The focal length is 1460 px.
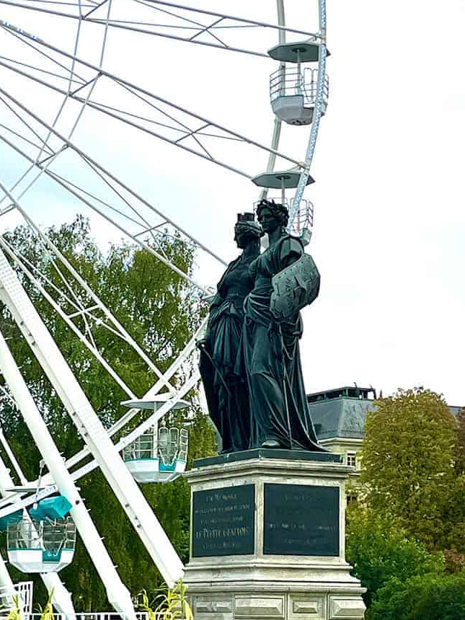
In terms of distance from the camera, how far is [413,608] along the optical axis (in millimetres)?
56524

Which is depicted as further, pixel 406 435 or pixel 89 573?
pixel 406 435

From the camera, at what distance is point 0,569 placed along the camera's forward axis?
36153mm

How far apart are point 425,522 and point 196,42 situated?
39852 mm

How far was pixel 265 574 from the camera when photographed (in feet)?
54.1

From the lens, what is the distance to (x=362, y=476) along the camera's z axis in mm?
65970

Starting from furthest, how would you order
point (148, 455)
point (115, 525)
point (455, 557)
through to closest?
point (455, 557), point (115, 525), point (148, 455)

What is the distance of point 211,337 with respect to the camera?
18.7 metres

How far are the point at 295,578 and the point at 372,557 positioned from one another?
136 feet

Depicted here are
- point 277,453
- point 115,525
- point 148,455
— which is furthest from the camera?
point 115,525

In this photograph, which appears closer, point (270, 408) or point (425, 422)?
point (270, 408)

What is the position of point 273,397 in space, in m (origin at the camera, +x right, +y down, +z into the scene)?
(0.50, 1.06, 17.59)

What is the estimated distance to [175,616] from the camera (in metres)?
17.2

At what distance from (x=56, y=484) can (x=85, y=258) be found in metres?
24.3

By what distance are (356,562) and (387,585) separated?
1.64 meters

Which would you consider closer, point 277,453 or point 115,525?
point 277,453

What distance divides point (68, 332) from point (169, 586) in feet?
82.7

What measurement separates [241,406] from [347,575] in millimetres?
2555

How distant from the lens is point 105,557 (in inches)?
1139

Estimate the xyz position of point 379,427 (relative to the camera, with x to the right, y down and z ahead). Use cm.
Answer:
(665, 530, 6576)

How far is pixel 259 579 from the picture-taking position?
53.9ft

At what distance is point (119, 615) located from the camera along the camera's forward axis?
2888 cm

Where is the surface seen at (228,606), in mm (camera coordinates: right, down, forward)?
(-41, 3382, 16638)
